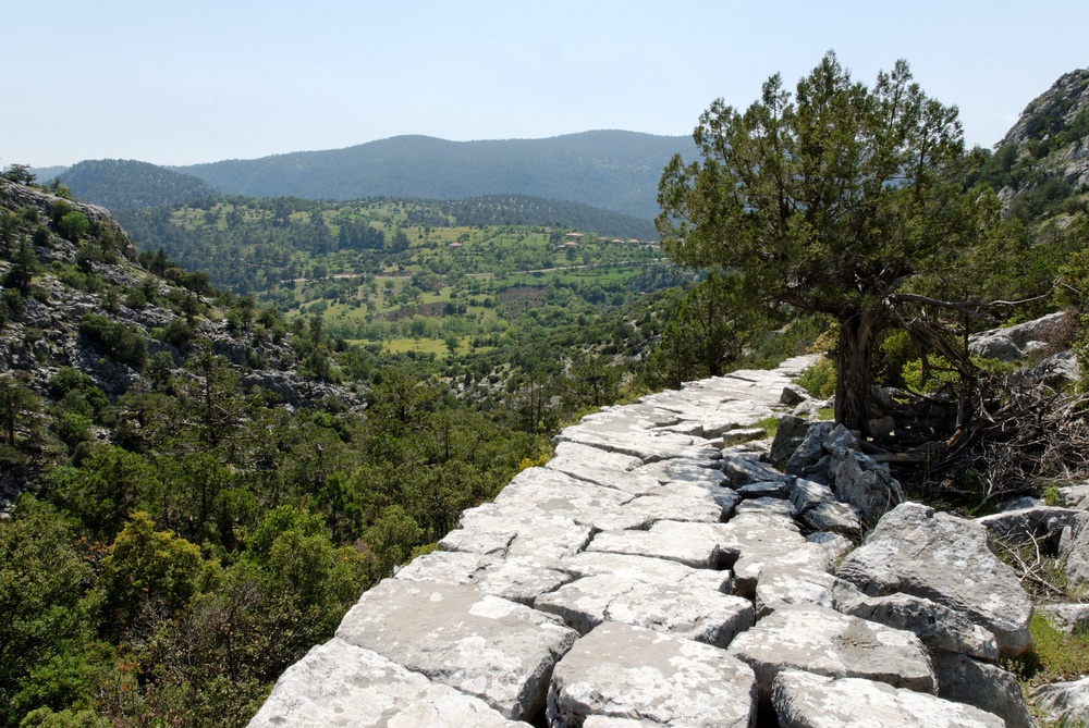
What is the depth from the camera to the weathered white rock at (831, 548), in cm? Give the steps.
Edges: (808, 534), (841, 560)
Physical span across the view ≈ 31.3 cm
Span in the image = √((841 - 808)² + (560 - 534)²) = 42 px
Focal length ≈ 630 px
Depth = focal length · physical span / span in the image = 630 · 31.3 / 42 = 469.5 cm
